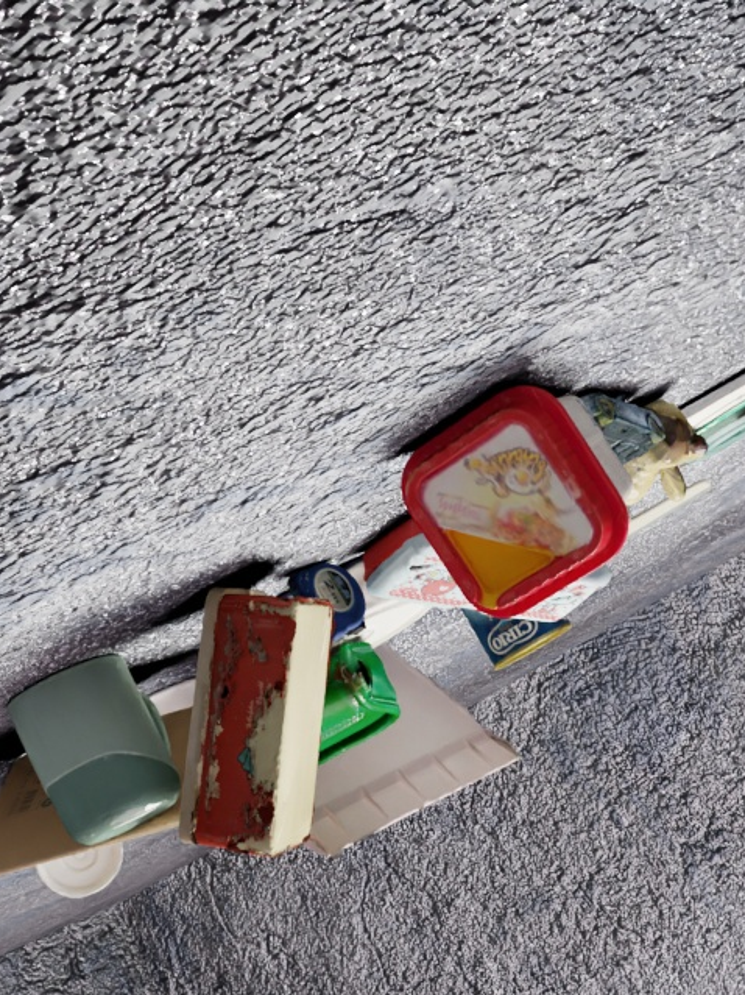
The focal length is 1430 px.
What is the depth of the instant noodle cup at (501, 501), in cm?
87.2
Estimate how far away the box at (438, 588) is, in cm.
108.5
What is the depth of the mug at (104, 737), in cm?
97.1
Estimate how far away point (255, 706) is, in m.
0.900
